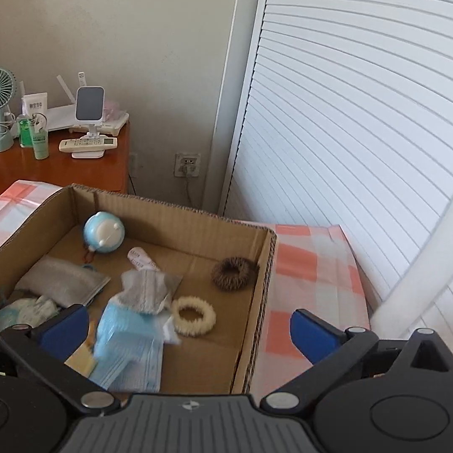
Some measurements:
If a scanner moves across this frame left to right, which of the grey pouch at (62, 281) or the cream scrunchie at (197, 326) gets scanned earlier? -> the grey pouch
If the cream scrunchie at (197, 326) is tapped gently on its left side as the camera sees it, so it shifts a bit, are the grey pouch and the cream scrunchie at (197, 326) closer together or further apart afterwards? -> further apart
